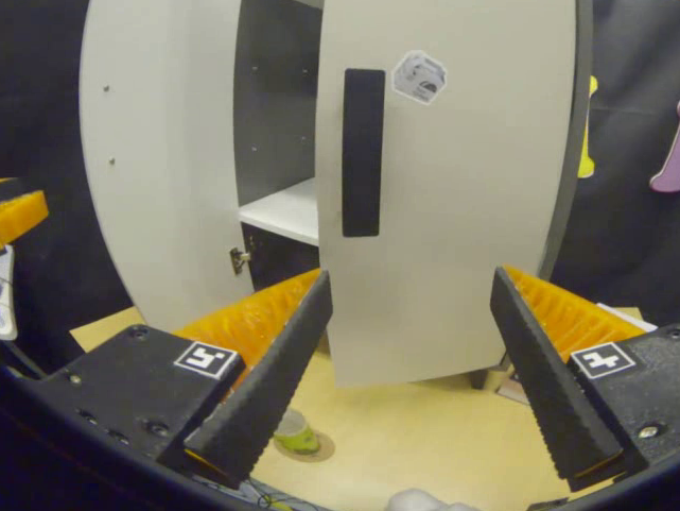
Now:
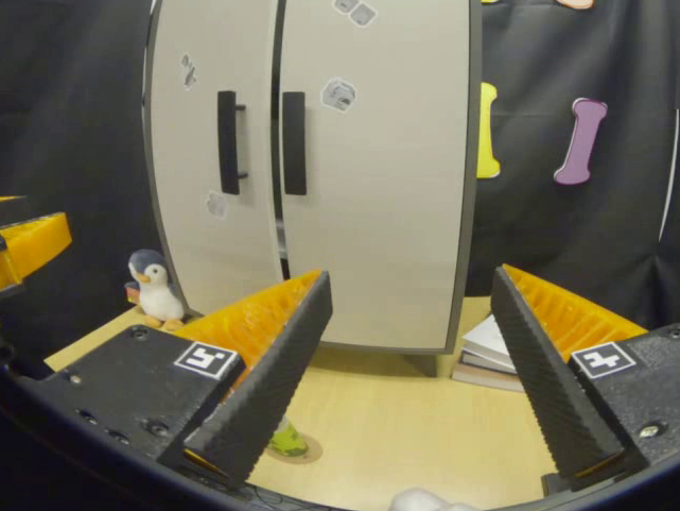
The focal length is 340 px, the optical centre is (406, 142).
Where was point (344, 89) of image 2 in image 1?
[428, 69]
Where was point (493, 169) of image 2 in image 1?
[588, 169]
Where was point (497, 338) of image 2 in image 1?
hidden
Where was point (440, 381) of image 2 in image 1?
[484, 395]
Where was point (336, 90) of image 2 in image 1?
[417, 70]
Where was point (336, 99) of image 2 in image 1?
[417, 83]
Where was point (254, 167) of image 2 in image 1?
[319, 154]
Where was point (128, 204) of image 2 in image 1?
hidden
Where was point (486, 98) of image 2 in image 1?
[590, 89]
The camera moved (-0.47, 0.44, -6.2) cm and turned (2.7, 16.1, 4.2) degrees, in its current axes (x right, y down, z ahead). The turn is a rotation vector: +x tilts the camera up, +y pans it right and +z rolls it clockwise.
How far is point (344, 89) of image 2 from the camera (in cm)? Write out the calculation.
Same point in image 1: (428, 69)
Lens distortion: too large to triangulate
Depth ≈ 40.6 cm
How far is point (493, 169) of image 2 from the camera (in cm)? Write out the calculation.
Same point in image 1: (588, 169)
Lens distortion: too large to triangulate
Depth ≈ 99.2 cm
